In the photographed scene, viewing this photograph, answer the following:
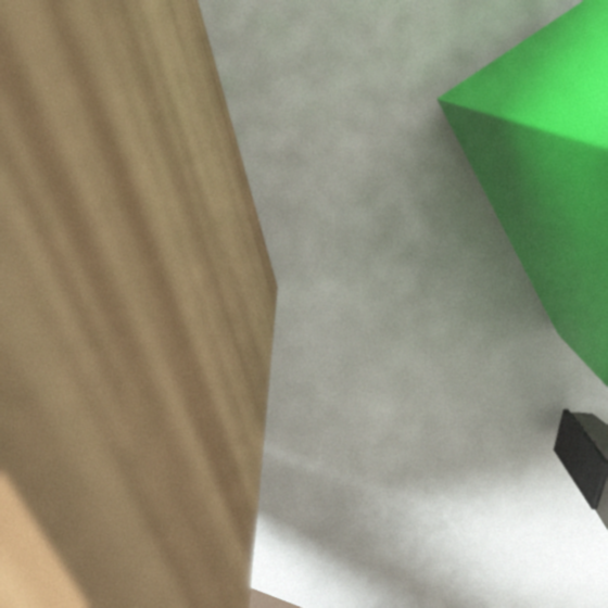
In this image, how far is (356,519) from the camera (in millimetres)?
119

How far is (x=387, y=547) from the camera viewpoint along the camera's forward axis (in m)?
0.123

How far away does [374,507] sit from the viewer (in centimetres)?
11.7

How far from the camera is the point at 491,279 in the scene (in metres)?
0.093

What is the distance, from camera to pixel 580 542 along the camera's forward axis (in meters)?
0.123

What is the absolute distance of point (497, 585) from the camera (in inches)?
5.09

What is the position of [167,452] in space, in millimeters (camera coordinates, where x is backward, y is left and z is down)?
(-30, 8, 9)

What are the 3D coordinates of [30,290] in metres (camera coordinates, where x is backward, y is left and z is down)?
(-0.021, 0.011, -0.001)

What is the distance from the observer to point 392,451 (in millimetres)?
110

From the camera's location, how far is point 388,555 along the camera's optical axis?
12.4 cm

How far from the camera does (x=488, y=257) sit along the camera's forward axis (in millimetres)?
92

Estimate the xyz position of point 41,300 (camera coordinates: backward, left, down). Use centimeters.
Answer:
(-2.1, 1.1, 0.0)
